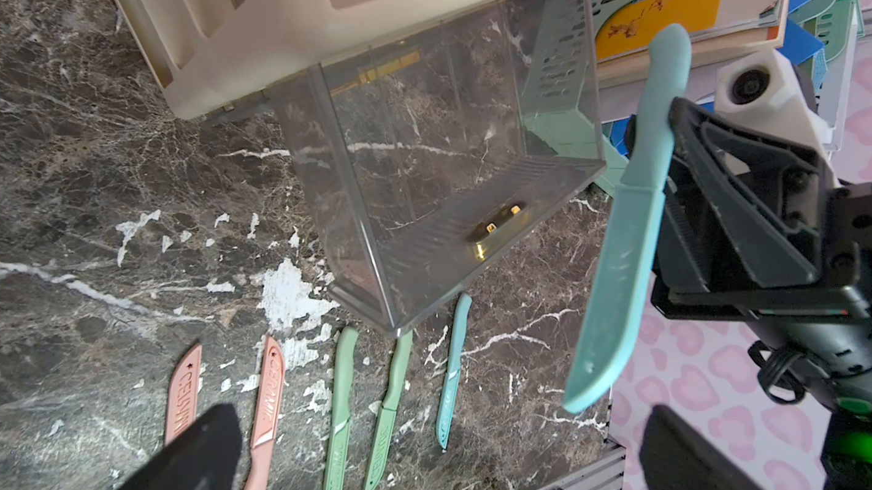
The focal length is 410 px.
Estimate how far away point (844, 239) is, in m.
0.16
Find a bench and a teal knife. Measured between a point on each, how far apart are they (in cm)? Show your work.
Bench: pixel (24, 184), depth ≈ 25.5 cm
Teal knife: pixel (625, 236), depth ≈ 15.1 cm
Offset in the image plane ≈ 32.6 cm
Depth offset = 25.5 - 15.1 = 10.4 cm
Distance = √(offset in the image plane² + depth offset²) = √(32.6² + 10.4²) = 34.2 cm
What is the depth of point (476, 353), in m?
0.52
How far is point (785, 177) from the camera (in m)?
0.18
